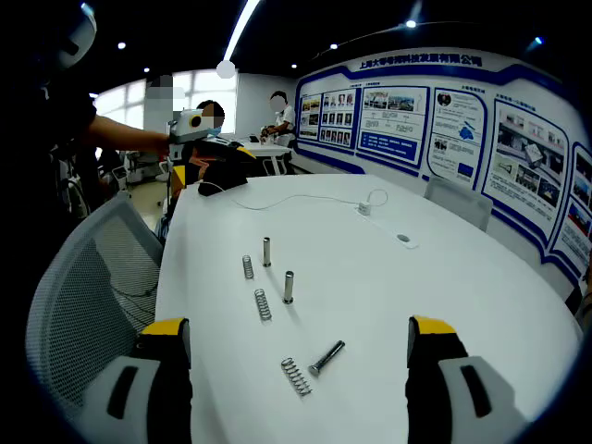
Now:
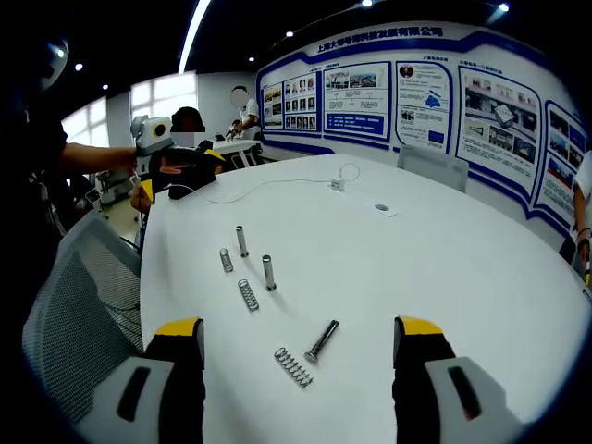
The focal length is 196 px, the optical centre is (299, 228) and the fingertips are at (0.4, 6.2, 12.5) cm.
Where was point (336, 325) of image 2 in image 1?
[342, 345]
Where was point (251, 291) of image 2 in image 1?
[265, 301]
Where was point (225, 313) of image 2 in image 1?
[238, 318]
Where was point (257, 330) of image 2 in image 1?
[267, 339]
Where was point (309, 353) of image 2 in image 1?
[313, 367]
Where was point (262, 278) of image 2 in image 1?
[280, 291]
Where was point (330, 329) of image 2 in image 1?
[336, 348]
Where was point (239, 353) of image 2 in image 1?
[246, 357]
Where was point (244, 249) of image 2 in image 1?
[267, 259]
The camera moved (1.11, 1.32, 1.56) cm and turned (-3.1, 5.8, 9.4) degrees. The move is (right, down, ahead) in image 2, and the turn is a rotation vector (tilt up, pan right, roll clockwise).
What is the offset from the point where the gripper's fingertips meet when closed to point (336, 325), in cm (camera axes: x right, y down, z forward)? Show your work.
In image 1: (342, 345)
Lens distortion: too large to triangulate
Depth ≈ 21.1 cm
Right of the camera ≈ 4.4 cm
Down from the camera ≈ 11.5 cm
Offset = (right, down, depth) - fingertips = (4.4, 11.5, 21.1) - (0.4, 6.2, 12.5) = (4.0, 5.3, 8.6) cm
Is that point where the fingertips would close? no
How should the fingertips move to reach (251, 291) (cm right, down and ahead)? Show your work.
In image 1: (265, 301)
Lens distortion: small
With the camera's turn undone = (265, 301) rotated by (3.1, -5.8, -9.4) degrees = (257, 297)
Parallax in x = 257 - 251 = 6 px, too small to triangulate
Depth ≈ 26.1 cm
Right of the camera ≈ -6.8 cm
Down from the camera ≈ 8.9 cm
Offset = (right, down, depth) - fingertips = (-6.8, 8.9, 26.1) - (0.4, 6.2, 12.5) = (-7.2, 2.7, 13.6) cm
Is that point where the fingertips would close? no
